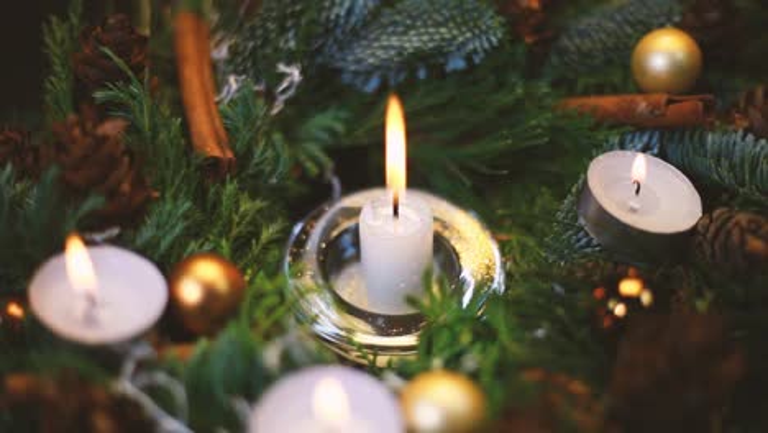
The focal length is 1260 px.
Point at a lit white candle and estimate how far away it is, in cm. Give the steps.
Position in the image: (394, 230)
Edges: (393, 314), (397, 99)
Size in the image = √((397 − 393)² + (314 − 99)²) = 215 px
Actual size ≈ 6.7 cm
Distance = focal length × actual size / size in the image = 1260 × 6.7 / 215 = 39.3 cm
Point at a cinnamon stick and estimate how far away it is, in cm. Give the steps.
Position in the image: (201, 92)
Edges: (182, 12), (219, 176)
Size in the image = √((219 − 182)² + (176 − 12)²) = 168 px
Actual size ≈ 5.7 cm
Distance = focal length × actual size / size in the image = 1260 × 5.7 / 168 = 42.8 cm
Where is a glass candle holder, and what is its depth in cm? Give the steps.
Position in the image: (345, 284)
Edges: (291, 292), (499, 253)
Size in the image = √((499 − 291)² + (292 − 253)²) = 212 px
Actual size ≈ 6.8 cm
Distance = focal length × actual size / size in the image = 1260 × 6.8 / 212 = 40.4 cm
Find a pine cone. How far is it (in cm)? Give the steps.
Position in the image: (100, 166)
Edges: (68, 118), (137, 217)
Size in the image = √((137 − 68)² + (217 − 118)²) = 121 px
Actual size ≈ 3.4 cm
Distance = focal length × actual size / size in the image = 1260 × 3.4 / 121 = 35.4 cm
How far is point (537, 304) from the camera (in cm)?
35.9
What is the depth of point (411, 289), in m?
0.40
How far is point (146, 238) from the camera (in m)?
0.37
